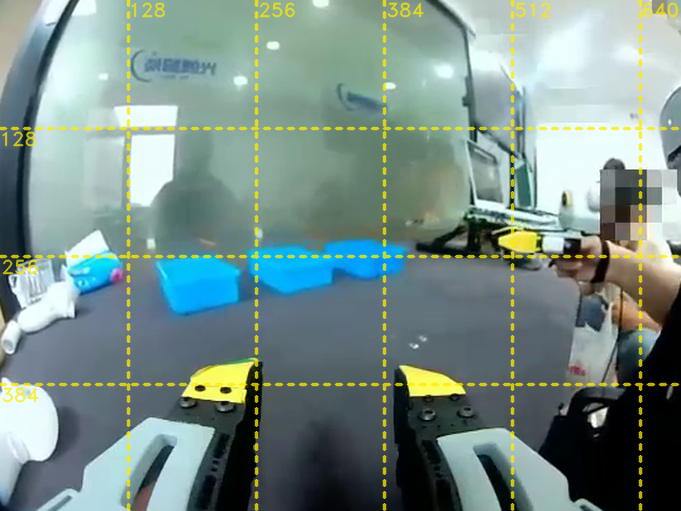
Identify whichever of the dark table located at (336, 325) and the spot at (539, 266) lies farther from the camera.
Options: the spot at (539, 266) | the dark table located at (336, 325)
the spot at (539, 266)

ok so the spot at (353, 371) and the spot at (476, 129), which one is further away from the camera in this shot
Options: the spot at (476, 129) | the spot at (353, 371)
the spot at (476, 129)

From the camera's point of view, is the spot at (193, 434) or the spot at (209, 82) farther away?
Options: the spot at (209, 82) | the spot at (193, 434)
the spot at (209, 82)

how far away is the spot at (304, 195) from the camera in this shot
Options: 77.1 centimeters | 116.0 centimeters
77.1 centimeters

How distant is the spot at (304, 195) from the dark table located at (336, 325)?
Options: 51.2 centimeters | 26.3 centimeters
51.2 centimeters

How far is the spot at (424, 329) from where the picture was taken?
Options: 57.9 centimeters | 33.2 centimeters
33.2 centimeters

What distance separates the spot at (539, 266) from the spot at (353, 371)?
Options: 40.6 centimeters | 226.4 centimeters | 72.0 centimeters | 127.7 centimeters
72.0 centimeters

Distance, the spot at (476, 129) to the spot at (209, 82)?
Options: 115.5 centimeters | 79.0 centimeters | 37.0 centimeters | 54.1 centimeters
79.0 centimeters

